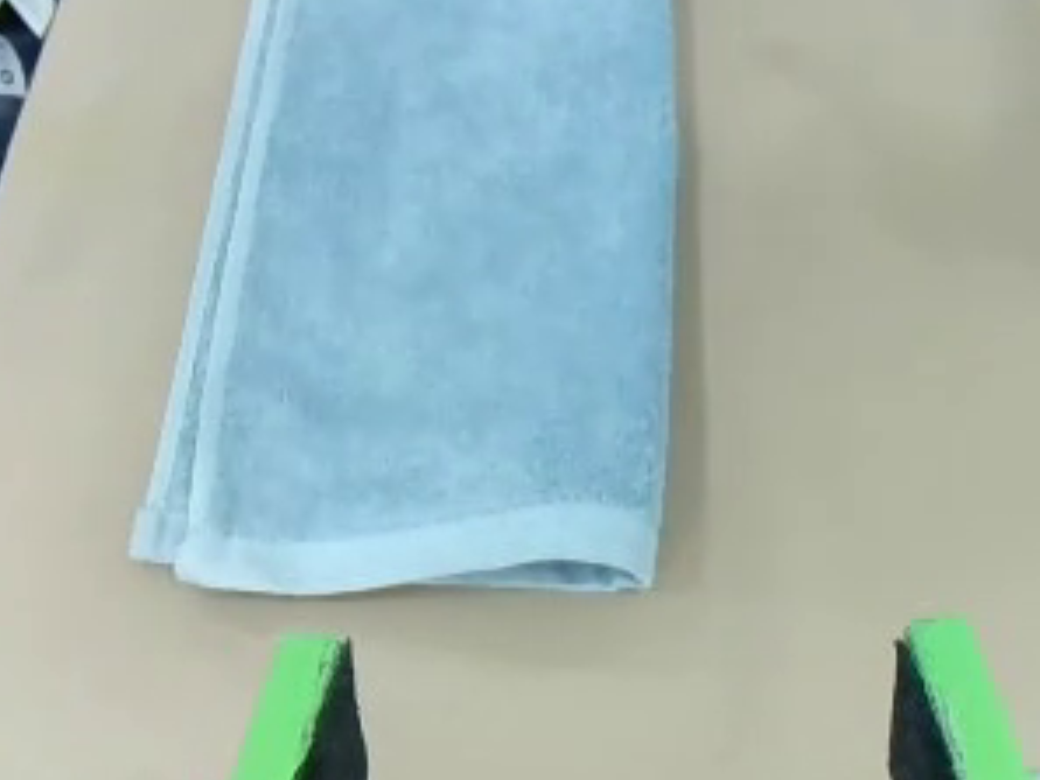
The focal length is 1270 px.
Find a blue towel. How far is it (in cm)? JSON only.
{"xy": [425, 355], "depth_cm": 42.9}
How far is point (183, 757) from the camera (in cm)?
37.3
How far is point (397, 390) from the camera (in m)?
0.423
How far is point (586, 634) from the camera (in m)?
0.387
